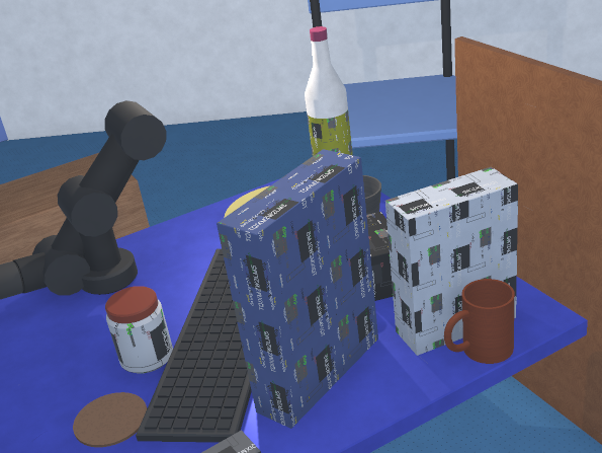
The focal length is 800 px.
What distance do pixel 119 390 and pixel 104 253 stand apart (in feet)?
0.909

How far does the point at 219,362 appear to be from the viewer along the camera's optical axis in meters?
1.106

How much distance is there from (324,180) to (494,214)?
240 millimetres

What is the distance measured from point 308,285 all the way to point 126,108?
48.5cm

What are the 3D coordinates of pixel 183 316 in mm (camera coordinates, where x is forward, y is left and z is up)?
(1239, 181, -139)

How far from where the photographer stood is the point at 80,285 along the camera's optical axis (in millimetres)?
1318

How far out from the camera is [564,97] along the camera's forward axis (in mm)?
1477

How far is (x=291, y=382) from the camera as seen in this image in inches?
38.50

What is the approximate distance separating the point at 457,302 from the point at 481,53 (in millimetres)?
741

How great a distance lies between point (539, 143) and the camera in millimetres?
1578

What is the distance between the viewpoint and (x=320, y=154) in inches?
39.72

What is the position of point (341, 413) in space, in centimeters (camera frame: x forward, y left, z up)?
(101.3, -5.1, -23.7)

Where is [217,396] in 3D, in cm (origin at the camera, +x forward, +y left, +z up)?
(104.7, 10.9, -22.2)

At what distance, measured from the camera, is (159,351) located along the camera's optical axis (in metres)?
1.121

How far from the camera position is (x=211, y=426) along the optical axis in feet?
3.281

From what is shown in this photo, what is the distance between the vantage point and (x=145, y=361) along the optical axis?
1.116 metres
